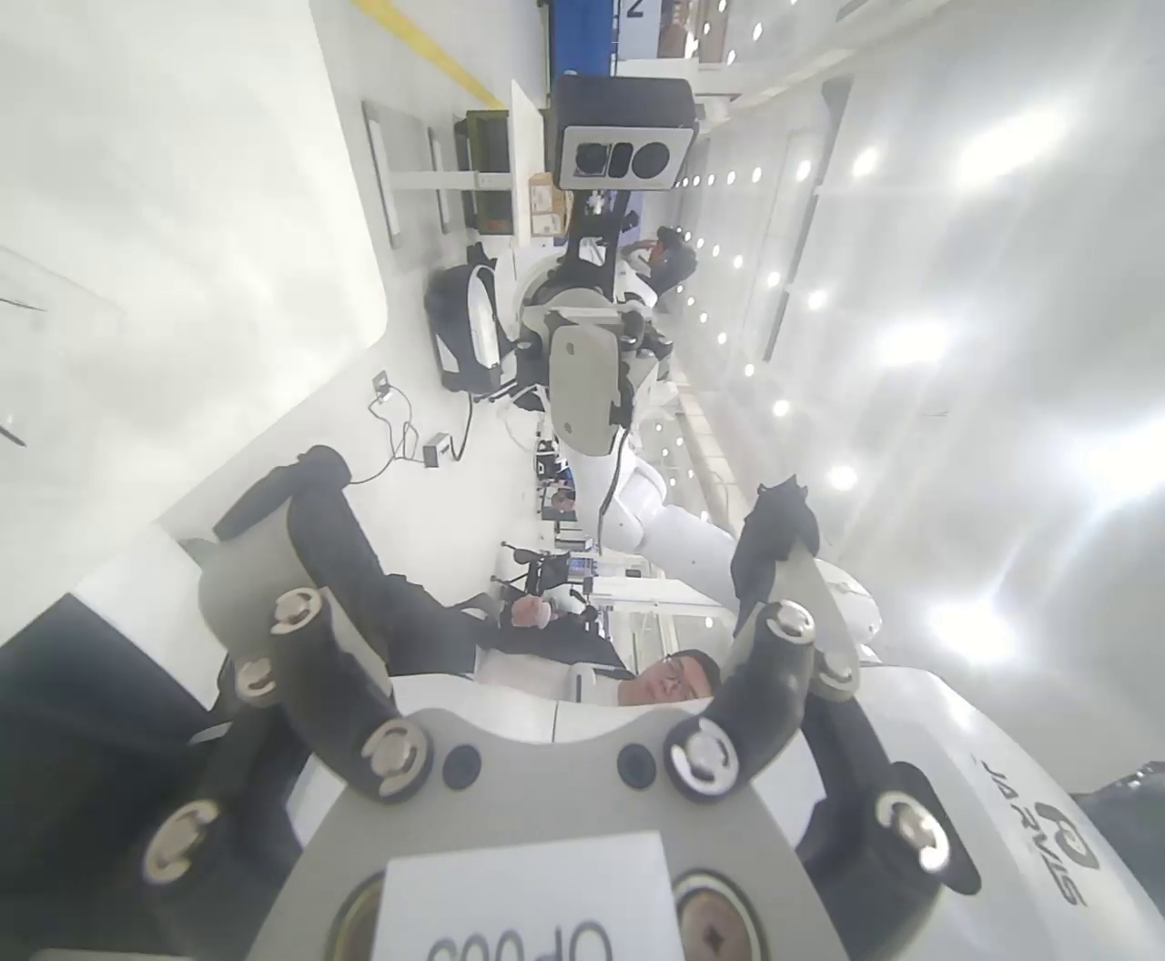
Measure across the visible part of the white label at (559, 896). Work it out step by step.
True span ~ 3.3 cm
Edge pixels: (383, 896), (672, 896)
Span in pixels = 672 - 383 = 289 px
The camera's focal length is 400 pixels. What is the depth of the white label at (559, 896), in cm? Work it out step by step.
Depth = focal length * true span / span in pixels = 400 * 3.3 / 289 = 4.6 cm
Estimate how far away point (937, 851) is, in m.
0.06
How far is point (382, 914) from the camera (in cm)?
4.5
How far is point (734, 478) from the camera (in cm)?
626.2
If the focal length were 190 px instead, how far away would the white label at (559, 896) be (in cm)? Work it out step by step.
Depth = focal length * true span / span in pixels = 190 * 3.3 / 289 = 2.2 cm
